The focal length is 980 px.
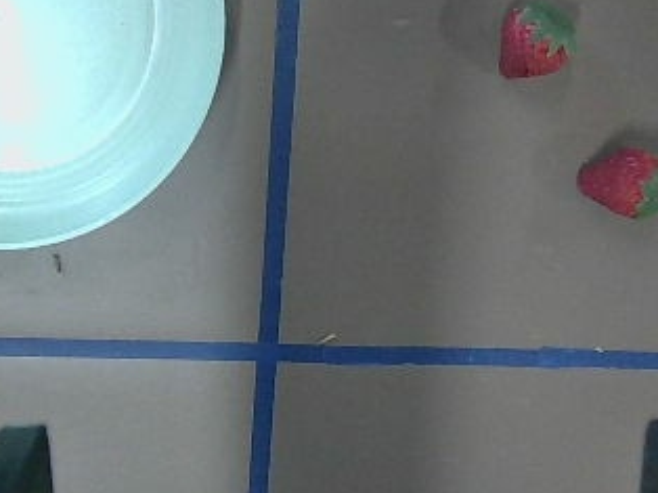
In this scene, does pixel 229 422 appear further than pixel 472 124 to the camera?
Yes

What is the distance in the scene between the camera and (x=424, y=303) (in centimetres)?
48.0

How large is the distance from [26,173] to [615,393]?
1.014 ft

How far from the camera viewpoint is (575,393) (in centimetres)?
50.6

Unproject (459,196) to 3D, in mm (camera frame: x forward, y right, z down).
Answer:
(462, 61, -24)

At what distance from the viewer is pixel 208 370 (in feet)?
1.575

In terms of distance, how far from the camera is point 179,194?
446mm

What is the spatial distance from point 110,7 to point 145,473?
0.764 feet

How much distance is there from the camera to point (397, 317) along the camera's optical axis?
480mm

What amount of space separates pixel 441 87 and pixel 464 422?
0.569ft

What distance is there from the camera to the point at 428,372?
0.493 m

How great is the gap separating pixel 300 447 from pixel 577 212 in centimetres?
17.9

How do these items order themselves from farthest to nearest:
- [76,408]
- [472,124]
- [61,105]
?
[76,408] > [472,124] > [61,105]

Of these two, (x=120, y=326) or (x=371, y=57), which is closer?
(x=371, y=57)

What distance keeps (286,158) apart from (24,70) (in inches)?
4.79

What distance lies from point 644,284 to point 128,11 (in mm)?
278

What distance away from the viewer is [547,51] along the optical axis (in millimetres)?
411

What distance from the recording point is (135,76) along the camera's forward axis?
1.373ft

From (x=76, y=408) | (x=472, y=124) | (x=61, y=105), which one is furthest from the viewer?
(x=76, y=408)

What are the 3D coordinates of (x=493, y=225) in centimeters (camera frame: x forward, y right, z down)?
(46.9, 7.7, -1.0)

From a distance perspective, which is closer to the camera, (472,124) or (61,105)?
(61,105)

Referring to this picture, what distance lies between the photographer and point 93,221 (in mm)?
423

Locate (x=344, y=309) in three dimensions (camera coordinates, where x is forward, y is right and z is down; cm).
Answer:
(47.6, 0.7, 3.0)
